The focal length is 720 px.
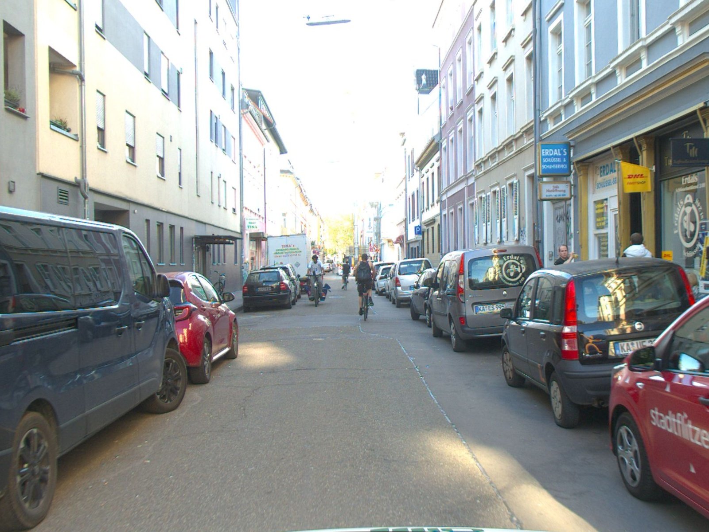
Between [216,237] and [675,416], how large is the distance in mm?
28940

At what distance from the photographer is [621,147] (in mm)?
13975

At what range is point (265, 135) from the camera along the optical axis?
5491cm

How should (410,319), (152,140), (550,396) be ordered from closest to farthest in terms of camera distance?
(550,396) → (410,319) → (152,140)

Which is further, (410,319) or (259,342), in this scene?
(410,319)

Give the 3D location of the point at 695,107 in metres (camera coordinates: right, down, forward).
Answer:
(5.18, -2.30, 10.64)

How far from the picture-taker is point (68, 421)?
5025 millimetres

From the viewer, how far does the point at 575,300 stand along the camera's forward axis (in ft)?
22.3

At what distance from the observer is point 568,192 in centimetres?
1682

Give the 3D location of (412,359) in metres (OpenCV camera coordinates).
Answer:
(0.94, 1.44, 11.59)

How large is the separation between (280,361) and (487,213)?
17644 millimetres

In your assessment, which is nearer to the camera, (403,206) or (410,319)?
(410,319)

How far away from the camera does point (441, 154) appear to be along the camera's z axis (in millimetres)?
40432

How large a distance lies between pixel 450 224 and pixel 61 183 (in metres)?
24.3

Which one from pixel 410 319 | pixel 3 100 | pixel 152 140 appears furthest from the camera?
pixel 152 140

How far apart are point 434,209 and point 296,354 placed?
32.5m

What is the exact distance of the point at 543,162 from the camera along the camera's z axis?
1683cm

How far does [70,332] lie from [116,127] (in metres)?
16.1

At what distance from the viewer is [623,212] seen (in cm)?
1405

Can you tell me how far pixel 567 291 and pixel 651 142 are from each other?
23.6 ft

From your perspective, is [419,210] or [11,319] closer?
[11,319]

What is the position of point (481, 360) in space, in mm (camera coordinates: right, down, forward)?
(2060, 1451, 11469)

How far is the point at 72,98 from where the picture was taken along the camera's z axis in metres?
17.1
